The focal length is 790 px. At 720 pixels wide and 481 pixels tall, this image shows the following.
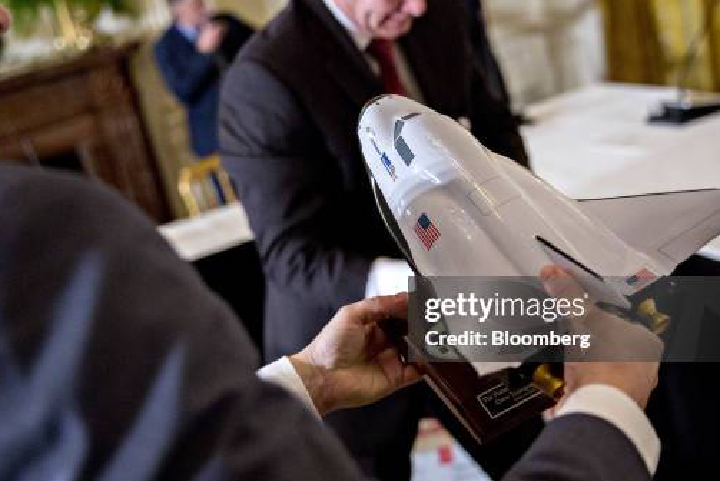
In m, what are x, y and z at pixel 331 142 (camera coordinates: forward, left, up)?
(0.92, 0.03, 0.11)

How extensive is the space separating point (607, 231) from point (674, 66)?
114 inches

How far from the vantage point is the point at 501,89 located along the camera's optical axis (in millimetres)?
1684

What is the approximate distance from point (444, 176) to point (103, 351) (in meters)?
0.30

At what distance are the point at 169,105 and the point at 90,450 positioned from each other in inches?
155

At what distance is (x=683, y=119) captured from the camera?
1.69 metres

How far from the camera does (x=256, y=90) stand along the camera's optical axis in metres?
1.01

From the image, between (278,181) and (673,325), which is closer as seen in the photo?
(673,325)

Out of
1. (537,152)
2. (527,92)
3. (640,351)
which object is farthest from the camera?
(527,92)

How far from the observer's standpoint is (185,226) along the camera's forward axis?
6.84 feet

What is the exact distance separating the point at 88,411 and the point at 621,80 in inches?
135

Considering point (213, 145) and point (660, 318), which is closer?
point (660, 318)

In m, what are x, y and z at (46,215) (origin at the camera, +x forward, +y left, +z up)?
(0.37, 0.15, 0.01)

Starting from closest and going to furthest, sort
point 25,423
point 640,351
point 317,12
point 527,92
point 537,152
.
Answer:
point 25,423
point 640,351
point 317,12
point 537,152
point 527,92

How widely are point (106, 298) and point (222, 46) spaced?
102 inches

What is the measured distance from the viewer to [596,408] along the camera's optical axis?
1.66ft

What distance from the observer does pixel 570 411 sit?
1.68 feet

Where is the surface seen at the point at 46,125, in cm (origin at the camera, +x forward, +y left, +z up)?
(391, 158, 58)

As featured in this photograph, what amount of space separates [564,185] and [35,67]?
330 cm

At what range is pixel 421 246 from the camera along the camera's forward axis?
0.59 m

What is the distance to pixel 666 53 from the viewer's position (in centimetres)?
321

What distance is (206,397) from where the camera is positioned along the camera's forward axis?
14.7 inches

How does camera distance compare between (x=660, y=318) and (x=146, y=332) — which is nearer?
(x=146, y=332)
